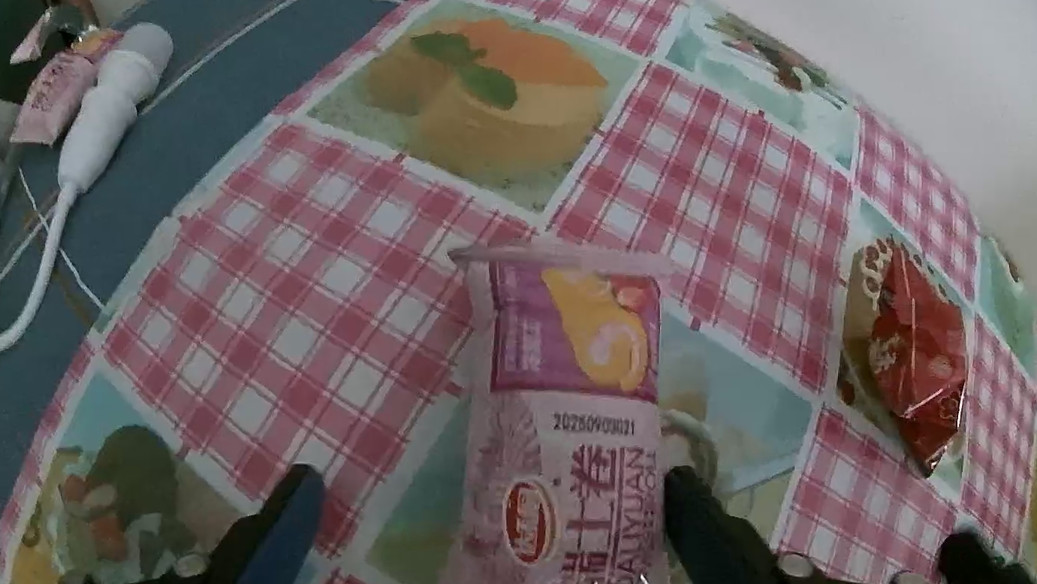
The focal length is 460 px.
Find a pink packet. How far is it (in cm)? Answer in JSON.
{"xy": [563, 522], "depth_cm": 9.4}
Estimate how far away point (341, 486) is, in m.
0.126
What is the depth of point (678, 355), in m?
0.145
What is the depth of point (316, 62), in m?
0.190
